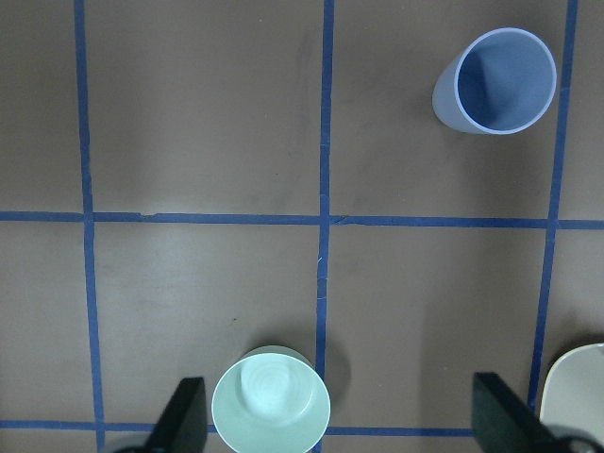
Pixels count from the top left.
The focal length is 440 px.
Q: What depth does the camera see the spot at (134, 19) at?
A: 16.6 inches
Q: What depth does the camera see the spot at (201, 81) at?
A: 17.0 inches
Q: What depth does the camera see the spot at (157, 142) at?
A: 17.3 inches
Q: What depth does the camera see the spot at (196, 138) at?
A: 17.3 inches
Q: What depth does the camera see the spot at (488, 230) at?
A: 17.9 inches
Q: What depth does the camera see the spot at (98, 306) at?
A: 18.4 inches
